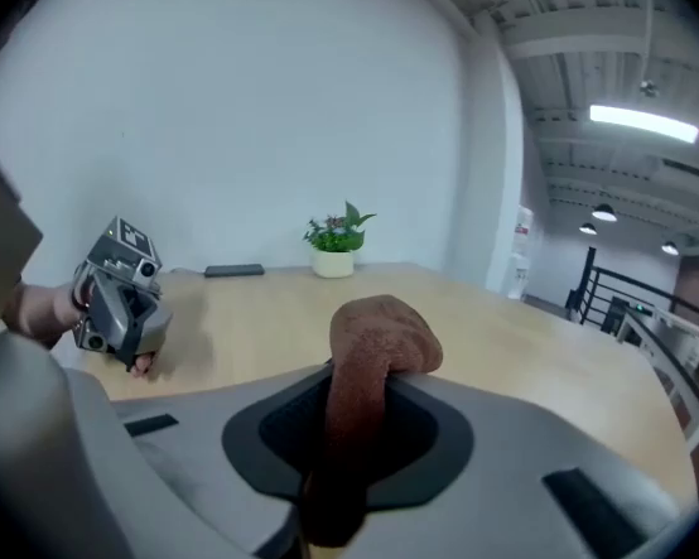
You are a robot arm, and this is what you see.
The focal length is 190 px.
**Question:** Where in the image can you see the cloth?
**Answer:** (376,341)

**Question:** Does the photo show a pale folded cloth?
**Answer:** No.

